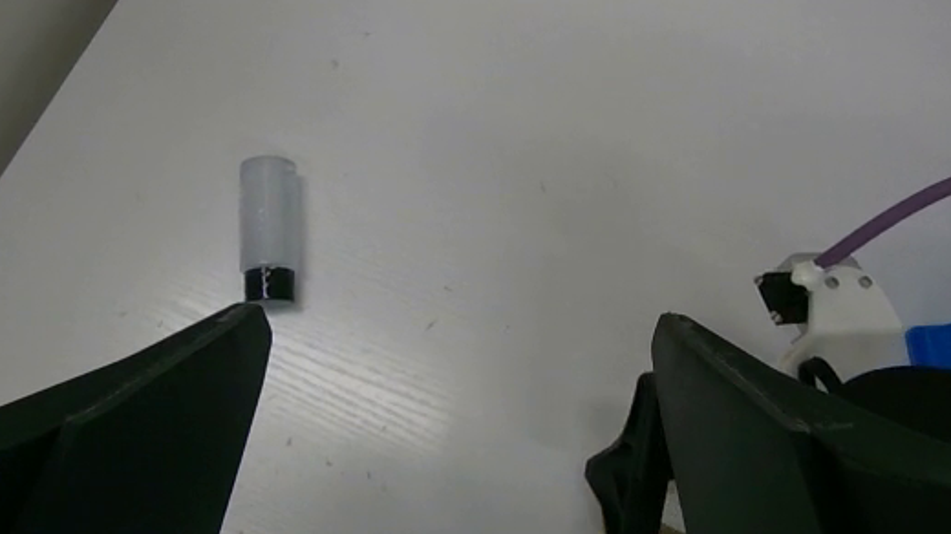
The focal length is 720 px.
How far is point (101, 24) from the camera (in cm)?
50.3
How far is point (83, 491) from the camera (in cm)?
8.3
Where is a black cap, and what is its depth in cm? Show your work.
Pixel: (262, 282)
Opposite edges: (245, 284), (293, 284)
Size in the image = 293 - 245 = 48 px
Physical size ≈ 2.8 cm
Distance = focal length × physical size / size in the image = 720 × 2.8 / 48 = 42.0 cm
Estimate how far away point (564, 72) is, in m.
0.521
